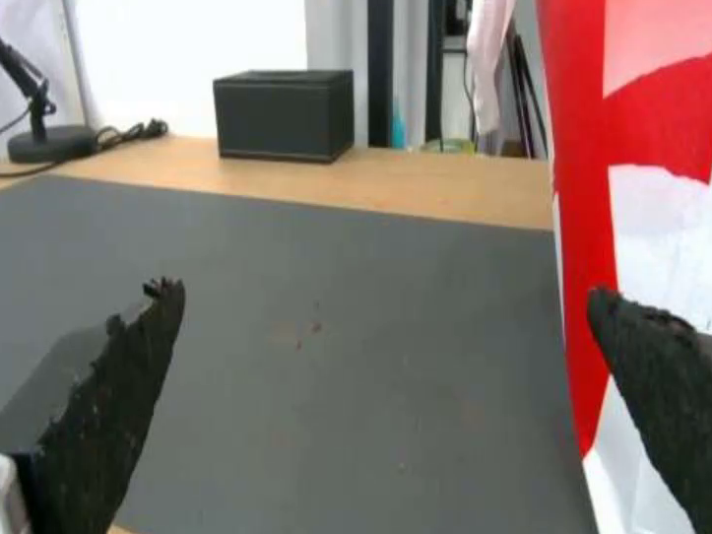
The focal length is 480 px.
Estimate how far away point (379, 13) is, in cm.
89.5
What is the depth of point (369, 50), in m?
0.91
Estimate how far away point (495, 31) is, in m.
0.26
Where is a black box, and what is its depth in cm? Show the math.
Position in the image: (275, 113)
Edges: (217, 117), (354, 116)
Size in the image = √((354 - 217)² + (117 - 116)²) = 137 px
Real size ≈ 22.6 cm
Depth = focal length · real size / size in the image = 480 · 22.6 / 137 = 79.2 cm
